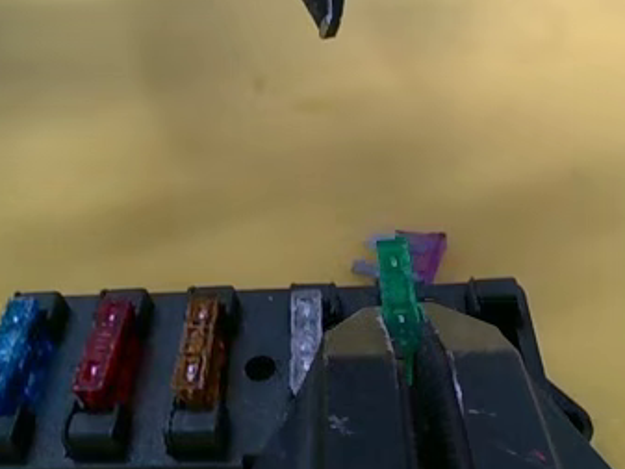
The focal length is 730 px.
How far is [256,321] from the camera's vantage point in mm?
124

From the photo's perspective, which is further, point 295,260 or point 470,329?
point 295,260

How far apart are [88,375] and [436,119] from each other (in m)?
0.123

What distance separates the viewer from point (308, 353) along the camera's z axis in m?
0.114

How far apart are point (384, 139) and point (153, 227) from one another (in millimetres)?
64

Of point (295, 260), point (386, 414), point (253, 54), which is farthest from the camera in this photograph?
point (253, 54)

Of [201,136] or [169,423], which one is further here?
[201,136]

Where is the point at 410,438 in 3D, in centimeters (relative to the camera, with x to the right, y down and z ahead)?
(0.9, 1.9, 6.5)

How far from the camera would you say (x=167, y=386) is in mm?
116

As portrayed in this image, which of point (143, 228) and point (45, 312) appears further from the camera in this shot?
point (143, 228)

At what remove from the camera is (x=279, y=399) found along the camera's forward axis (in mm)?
112

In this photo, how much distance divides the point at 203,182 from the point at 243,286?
37 mm

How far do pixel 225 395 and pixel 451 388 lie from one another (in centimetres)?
5.1

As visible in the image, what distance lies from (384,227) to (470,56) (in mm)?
79

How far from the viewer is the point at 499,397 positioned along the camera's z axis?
0.226ft

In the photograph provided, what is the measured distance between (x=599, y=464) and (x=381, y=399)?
0.021 meters

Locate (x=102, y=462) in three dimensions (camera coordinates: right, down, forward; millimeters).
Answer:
(-31, 34, 108)

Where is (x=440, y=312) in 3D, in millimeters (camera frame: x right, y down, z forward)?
(17, 11, 98)

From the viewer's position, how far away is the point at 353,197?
0.584 feet

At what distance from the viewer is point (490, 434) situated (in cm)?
6.5

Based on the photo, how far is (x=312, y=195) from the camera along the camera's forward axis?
0.179 m

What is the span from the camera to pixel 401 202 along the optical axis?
0.576ft

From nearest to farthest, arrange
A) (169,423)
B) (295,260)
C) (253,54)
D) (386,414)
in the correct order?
(386,414)
(169,423)
(295,260)
(253,54)
